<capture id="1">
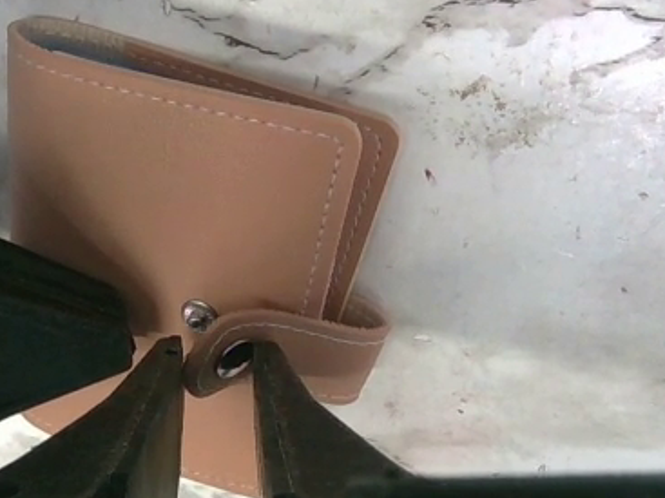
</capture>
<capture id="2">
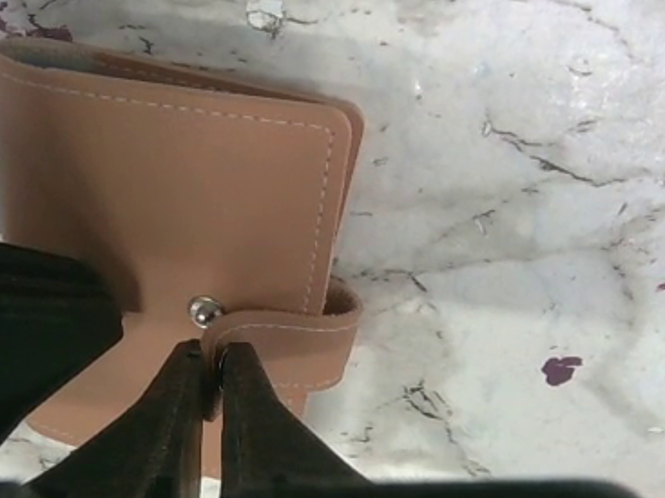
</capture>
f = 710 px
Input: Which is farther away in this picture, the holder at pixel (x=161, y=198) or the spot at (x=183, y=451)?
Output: The holder at pixel (x=161, y=198).
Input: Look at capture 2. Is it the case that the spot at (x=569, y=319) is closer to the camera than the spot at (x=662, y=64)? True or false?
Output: False.
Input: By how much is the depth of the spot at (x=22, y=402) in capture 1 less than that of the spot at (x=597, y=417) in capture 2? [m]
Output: 0.043 meters.
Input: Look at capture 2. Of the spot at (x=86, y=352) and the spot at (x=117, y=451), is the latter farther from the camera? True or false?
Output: False.
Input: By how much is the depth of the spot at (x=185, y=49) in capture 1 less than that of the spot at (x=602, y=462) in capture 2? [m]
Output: 0.047 meters.
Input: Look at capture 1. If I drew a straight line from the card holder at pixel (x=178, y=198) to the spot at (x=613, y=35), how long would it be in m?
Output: 0.081 meters.
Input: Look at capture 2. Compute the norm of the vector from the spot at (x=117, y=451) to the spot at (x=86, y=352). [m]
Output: 0.064 meters.
